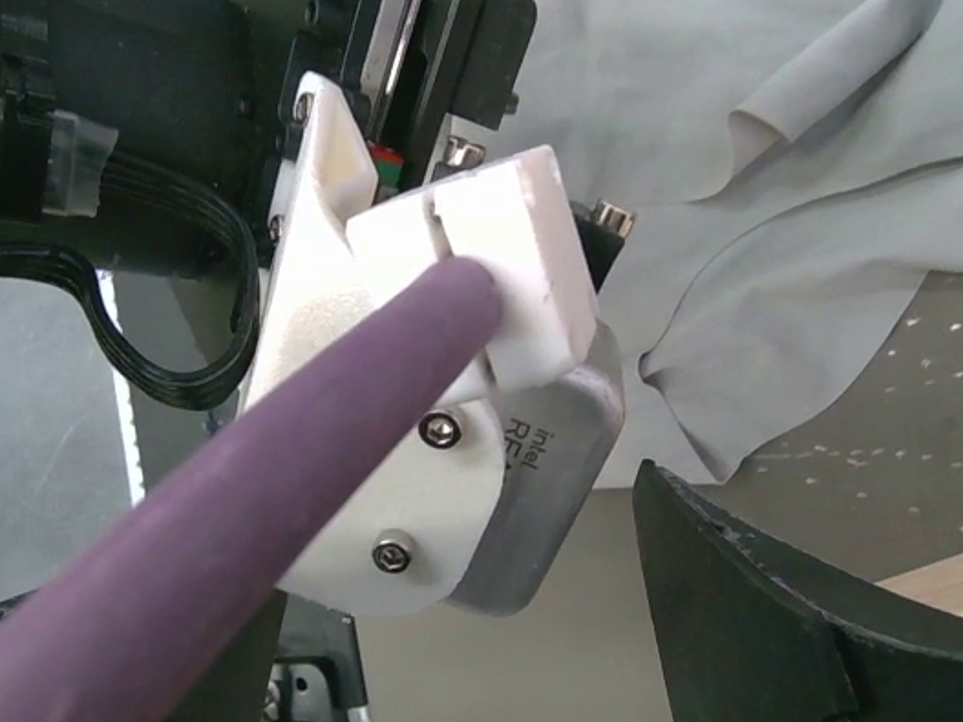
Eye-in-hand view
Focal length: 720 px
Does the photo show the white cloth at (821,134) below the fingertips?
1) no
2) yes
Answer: 1)
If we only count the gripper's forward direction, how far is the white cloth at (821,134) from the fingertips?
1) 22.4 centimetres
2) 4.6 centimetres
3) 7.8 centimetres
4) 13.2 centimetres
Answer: 4)
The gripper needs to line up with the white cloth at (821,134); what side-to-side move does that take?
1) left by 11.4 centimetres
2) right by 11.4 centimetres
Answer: 2)
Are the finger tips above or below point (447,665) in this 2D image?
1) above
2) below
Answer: 1)
